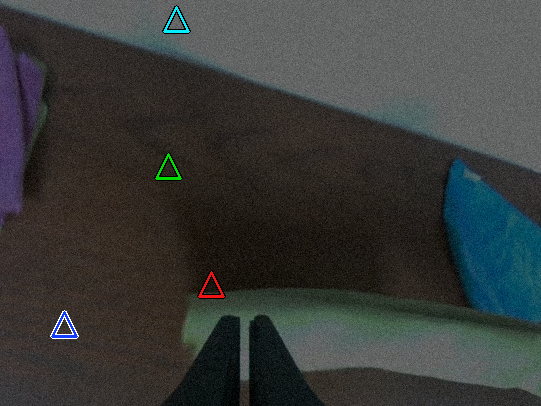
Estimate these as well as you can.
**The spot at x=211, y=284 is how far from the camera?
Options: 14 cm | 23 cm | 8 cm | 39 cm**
39 cm

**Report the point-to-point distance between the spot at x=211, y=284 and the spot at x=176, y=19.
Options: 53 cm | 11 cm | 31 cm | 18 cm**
31 cm

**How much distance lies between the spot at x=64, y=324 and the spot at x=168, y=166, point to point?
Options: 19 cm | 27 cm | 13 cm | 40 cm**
19 cm

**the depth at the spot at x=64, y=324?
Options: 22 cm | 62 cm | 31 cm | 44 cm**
31 cm

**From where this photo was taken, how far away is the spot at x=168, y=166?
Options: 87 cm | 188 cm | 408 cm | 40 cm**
40 cm

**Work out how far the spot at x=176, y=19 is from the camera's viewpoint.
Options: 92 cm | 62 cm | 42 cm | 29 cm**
42 cm

